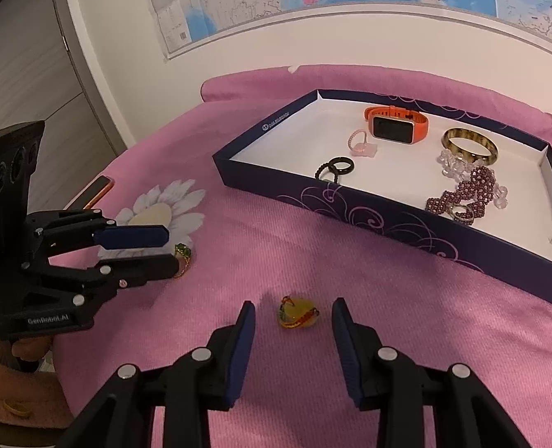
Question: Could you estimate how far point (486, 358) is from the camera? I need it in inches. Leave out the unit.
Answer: 3.1

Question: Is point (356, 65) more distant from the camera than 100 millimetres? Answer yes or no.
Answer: Yes.

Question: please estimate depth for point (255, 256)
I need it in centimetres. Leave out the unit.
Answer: 16.4

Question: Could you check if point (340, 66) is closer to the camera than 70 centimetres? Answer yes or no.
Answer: Yes.

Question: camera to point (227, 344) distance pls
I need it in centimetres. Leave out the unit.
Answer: 8.3

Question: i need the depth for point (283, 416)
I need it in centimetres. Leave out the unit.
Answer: 9.1

